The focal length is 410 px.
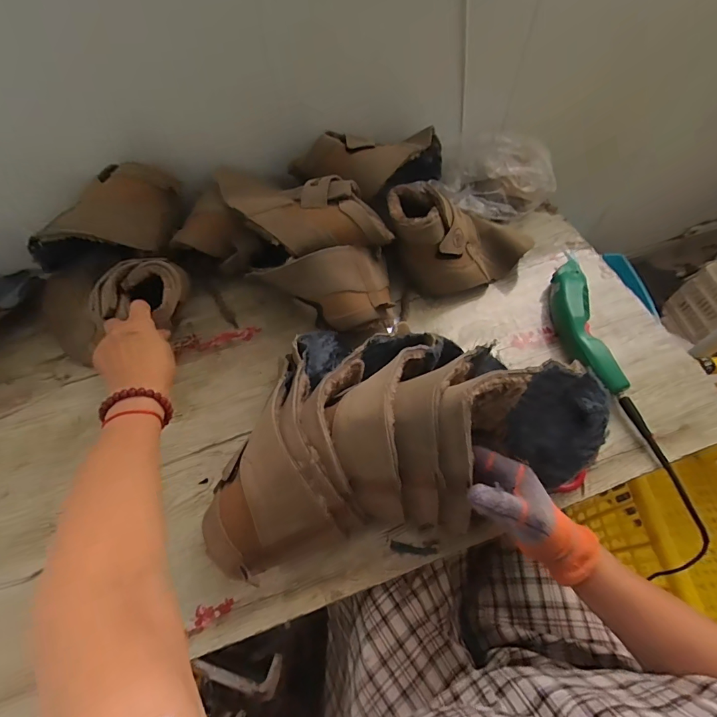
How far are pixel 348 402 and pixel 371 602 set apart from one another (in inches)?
9.27

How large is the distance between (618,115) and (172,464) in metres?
1.400

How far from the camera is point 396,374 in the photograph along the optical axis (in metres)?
0.381

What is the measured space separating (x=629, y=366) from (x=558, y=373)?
0.889 feet

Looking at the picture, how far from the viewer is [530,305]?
63.4 centimetres

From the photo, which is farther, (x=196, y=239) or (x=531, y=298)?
(x=531, y=298)

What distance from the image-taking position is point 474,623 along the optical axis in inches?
19.51

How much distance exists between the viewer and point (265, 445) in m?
0.372

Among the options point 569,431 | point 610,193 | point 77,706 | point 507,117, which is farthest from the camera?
point 610,193

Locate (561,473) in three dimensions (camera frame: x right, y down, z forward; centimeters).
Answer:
(21.8, 12.3, 43.6)

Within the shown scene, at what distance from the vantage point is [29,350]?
589 mm

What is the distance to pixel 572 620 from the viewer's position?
45.7cm

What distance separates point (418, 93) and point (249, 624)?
790 millimetres

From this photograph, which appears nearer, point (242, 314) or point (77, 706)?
point (77, 706)

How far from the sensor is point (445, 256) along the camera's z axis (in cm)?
57.8

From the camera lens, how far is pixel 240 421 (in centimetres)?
53.5

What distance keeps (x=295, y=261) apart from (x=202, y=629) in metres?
0.423

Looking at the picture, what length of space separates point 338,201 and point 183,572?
1.602 ft

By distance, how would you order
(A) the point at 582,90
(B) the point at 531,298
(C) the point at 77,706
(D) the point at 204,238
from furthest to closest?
(A) the point at 582,90 → (B) the point at 531,298 → (D) the point at 204,238 → (C) the point at 77,706

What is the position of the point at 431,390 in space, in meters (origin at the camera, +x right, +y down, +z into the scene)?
(0.064, 0.028, 0.358)

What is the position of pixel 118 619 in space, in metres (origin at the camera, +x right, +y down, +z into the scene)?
(-0.140, 0.152, 0.236)

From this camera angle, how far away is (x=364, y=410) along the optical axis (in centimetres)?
36.0

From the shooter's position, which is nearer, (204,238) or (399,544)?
(399,544)
